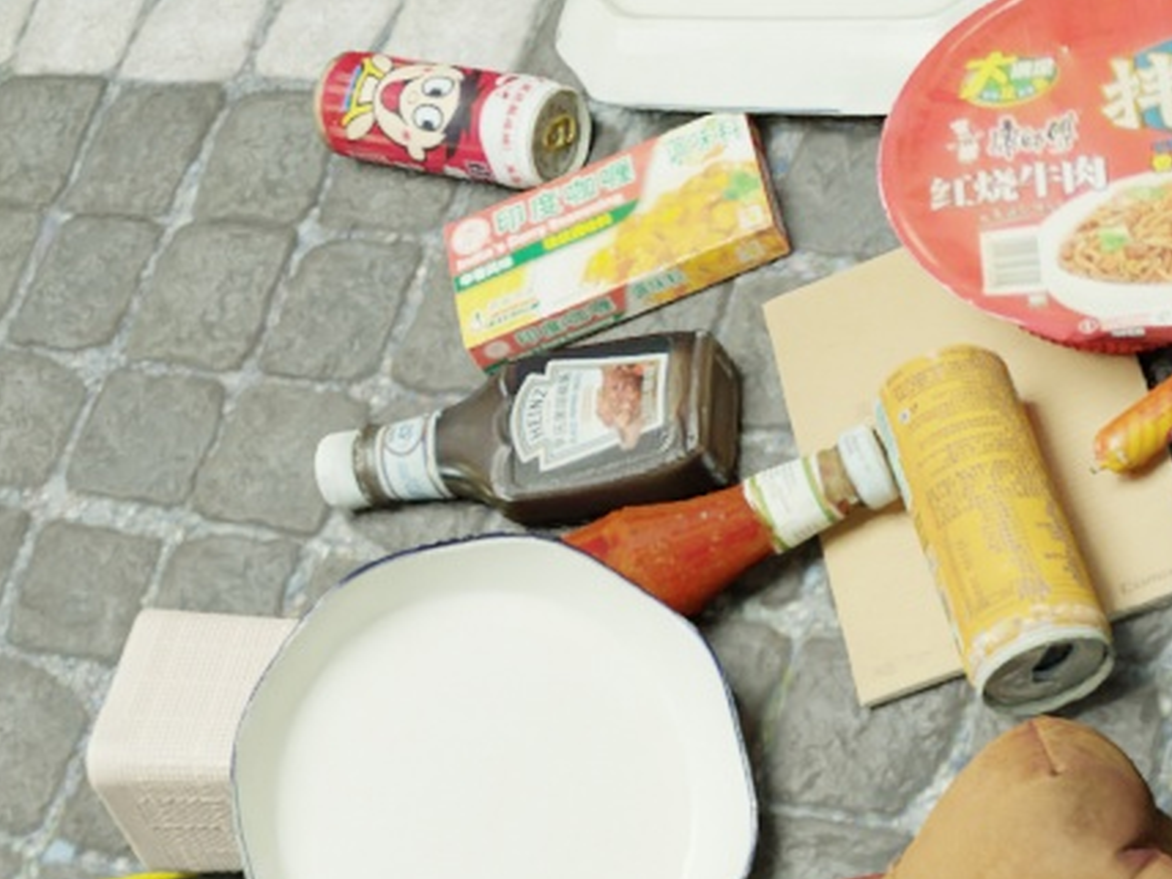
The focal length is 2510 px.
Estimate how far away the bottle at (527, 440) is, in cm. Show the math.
Opposite edges: (322, 496), (741, 392)
Actual size ≈ 19.3 cm
Size in the image = √((741 − 322)² + (496 − 392)²) = 432 px
Depth = focal length × actual size ÷ size in the image = 2510 × 19.3 ÷ 432 = 112.1 cm
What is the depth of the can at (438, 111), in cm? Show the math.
Opposite edges: (317, 101), (591, 143)
Actual size ≈ 13.5 cm
Size in the image = √((591 − 317)² + (143 − 101)²) = 277 px
Depth = focal length × actual size ÷ size in the image = 2510 × 13.5 ÷ 277 = 122.3 cm
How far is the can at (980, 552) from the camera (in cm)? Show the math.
Opposite edges: (929, 353), (1058, 709)
Actual size ≈ 14.9 cm
Size in the image = √((1058 − 929)² + (709 − 353)²) = 379 px
Depth = focal length × actual size ÷ size in the image = 2510 × 14.9 ÷ 379 = 98.7 cm
